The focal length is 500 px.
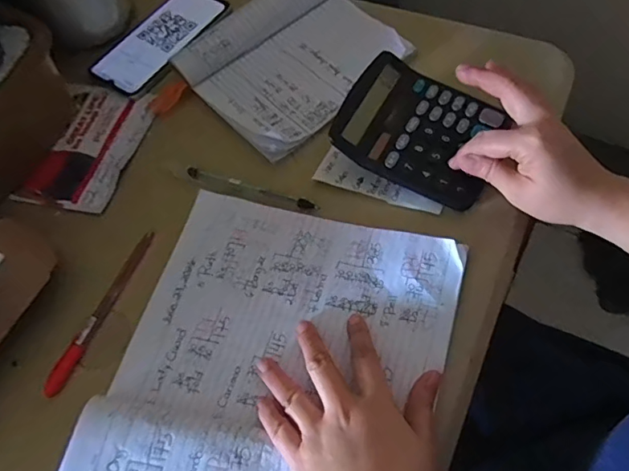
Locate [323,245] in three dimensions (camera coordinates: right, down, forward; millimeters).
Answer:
(10, 9, 442)

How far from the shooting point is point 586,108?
1167 millimetres

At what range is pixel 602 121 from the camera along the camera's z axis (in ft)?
3.828

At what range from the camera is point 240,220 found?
1.517 feet

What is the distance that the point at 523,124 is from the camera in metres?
0.389

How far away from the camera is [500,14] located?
1.112m

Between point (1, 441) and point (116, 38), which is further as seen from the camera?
point (116, 38)

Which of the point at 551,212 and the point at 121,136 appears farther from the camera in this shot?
the point at 121,136

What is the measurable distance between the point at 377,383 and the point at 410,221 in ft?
0.503

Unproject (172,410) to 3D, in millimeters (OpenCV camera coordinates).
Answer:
(-104, 132, 398)

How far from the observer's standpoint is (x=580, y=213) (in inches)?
14.64

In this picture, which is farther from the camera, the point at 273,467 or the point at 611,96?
the point at 611,96

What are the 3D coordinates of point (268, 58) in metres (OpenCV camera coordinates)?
(-0.045, -0.190, 0.556)

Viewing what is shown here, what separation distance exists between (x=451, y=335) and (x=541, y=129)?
0.175 m

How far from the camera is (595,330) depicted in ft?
3.408

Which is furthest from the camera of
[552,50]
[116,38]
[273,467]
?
[116,38]

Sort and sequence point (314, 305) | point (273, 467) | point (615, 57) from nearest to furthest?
point (273, 467) < point (314, 305) < point (615, 57)

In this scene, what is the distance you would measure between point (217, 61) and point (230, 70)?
0.049 feet

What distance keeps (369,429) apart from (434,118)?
0.286 m

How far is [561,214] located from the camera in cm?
38.0

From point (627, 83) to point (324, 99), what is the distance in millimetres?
933

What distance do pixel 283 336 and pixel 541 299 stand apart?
2.882ft

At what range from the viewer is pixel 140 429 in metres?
0.380
